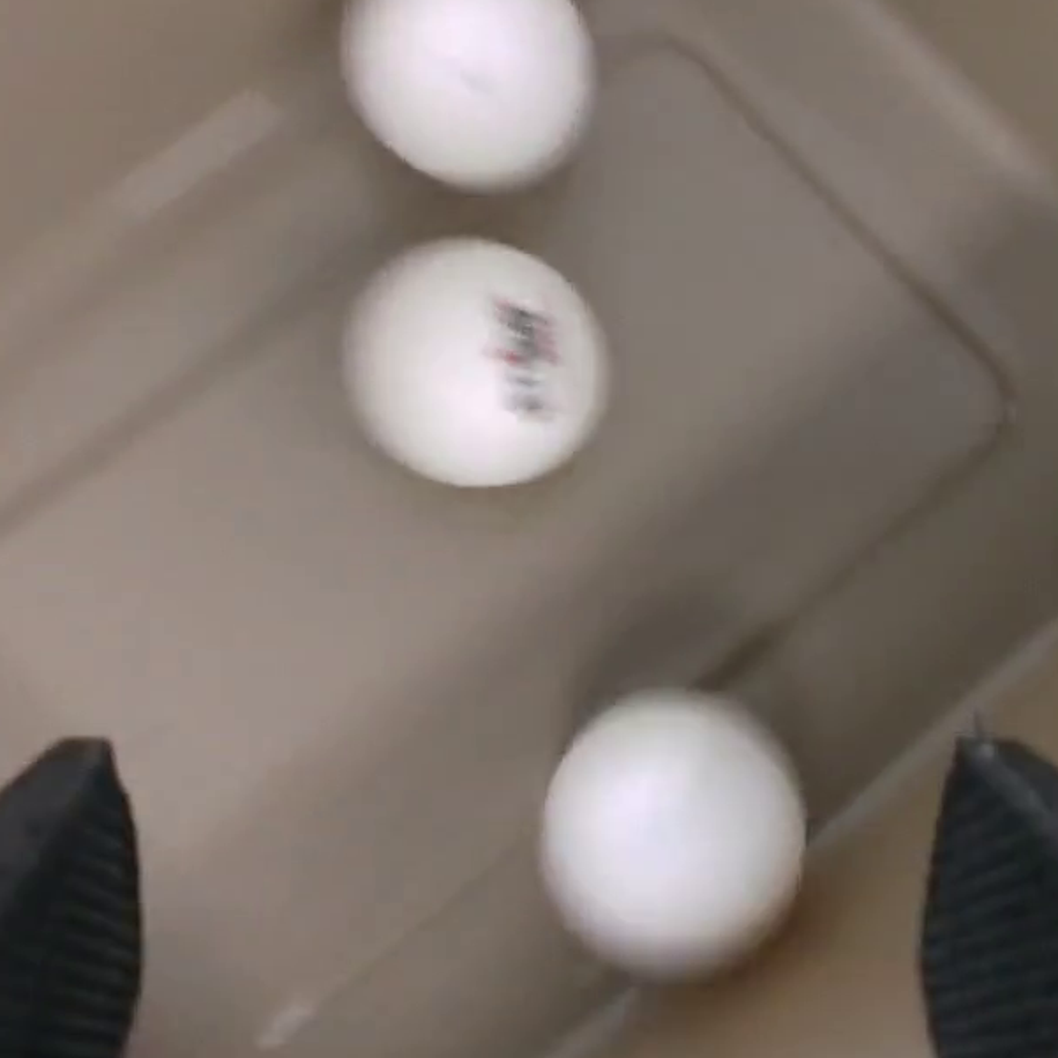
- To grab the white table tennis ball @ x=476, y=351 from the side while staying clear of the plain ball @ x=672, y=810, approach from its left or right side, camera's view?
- left
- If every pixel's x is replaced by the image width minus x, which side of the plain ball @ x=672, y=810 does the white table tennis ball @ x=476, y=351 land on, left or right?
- right
